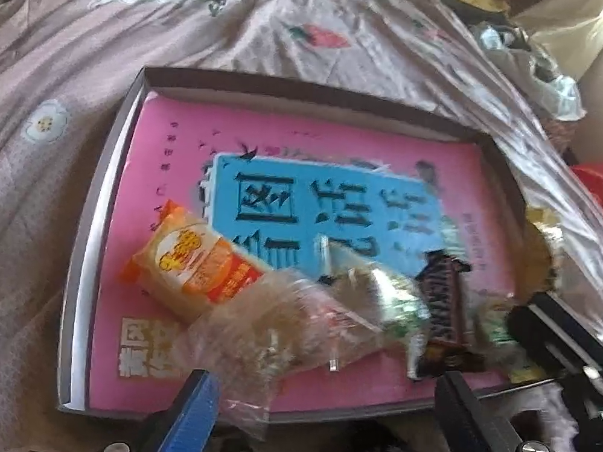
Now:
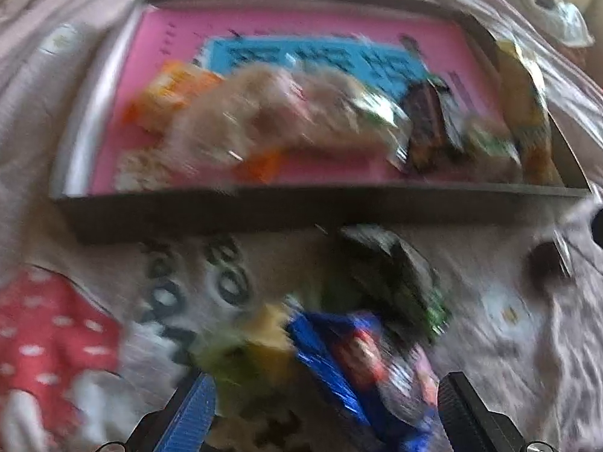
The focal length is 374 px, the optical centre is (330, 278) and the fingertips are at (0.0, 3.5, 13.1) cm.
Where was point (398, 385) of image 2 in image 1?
out of view
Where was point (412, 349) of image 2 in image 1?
out of view
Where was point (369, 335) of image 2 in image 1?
out of view
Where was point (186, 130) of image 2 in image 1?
[204, 354]
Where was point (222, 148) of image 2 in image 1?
[243, 378]
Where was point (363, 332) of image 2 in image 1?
out of view
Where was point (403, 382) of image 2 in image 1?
out of view
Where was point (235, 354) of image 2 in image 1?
out of view
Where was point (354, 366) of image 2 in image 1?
out of view
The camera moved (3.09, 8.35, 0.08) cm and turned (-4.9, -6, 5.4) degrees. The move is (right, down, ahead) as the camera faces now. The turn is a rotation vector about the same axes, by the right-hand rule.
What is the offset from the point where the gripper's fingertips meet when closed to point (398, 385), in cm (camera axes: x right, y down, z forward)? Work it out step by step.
In image 1: out of view, so can't triangulate
Estimated depth: about 12.9 cm
Right of the camera = (x - centre x) * depth / focal length = (398 - 330) * 12.9 / 374 = 2.3 cm
Down from the camera = (y - centre y) * depth / focal length = (385 - 278) * 12.9 / 374 = 3.7 cm
From the fingertips = (right, down, depth) - fingertips = (2.3, 3.7, 12.9) - (0.0, 3.5, 13.1) = (2.3, 0.2, -0.2) cm
Between the fingers? maybe
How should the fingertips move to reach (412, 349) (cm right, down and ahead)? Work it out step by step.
In image 1: out of view, so can't triangulate
Estimated depth: about 15.5 cm
Right of the camera = (x - centre x) * depth / focal length = (412 - 330) * 15.5 / 374 = 3.4 cm
Down from the camera = (y - centre y) * depth / focal length = (349 - 278) * 15.5 / 374 = 2.9 cm
From the fingertips = (right, down, depth) - fingertips = (3.4, 2.9, 15.5) - (0.0, 3.5, 13.1) = (3.4, -0.6, 2.4) cm
Between the fingers? no
